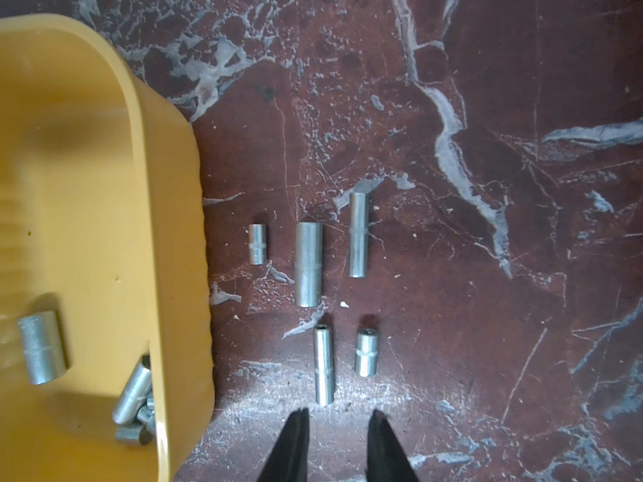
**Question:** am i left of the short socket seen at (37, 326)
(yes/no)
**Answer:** No.

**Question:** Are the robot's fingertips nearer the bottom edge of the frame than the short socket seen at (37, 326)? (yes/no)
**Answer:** Yes.

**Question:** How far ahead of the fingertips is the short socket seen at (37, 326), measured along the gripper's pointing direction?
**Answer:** 10.0 cm.

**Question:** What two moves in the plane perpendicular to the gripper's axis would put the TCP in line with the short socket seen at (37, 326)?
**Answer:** 21.1 cm left, 4.5 cm down.

